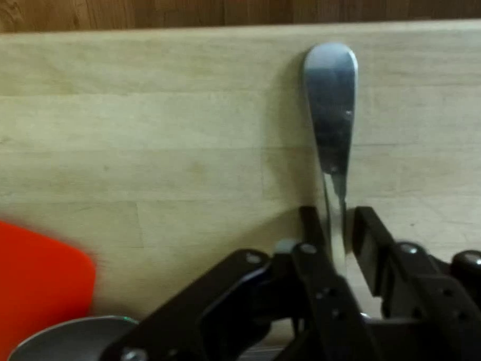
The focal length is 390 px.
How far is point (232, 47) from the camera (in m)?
0.143
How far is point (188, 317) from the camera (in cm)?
9.4
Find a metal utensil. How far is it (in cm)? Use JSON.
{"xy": [332, 153], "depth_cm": 15.4}
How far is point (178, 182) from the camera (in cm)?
16.5
